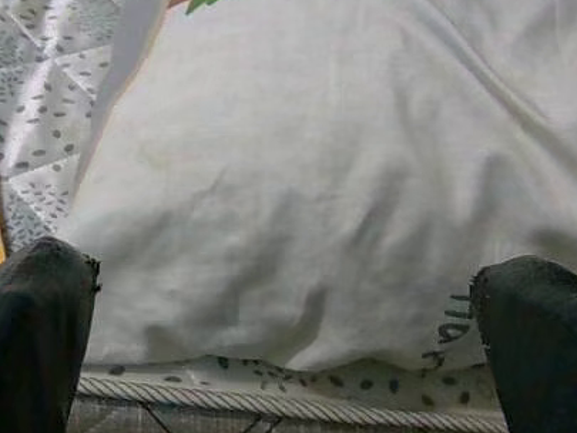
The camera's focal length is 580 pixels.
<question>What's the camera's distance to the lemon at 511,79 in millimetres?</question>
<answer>I can't tell, because I don't see any lemon.</answer>
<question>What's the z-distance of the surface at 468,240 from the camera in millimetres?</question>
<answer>It's about 257 mm away.</answer>
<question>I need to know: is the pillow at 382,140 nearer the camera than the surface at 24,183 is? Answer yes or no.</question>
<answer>yes</answer>
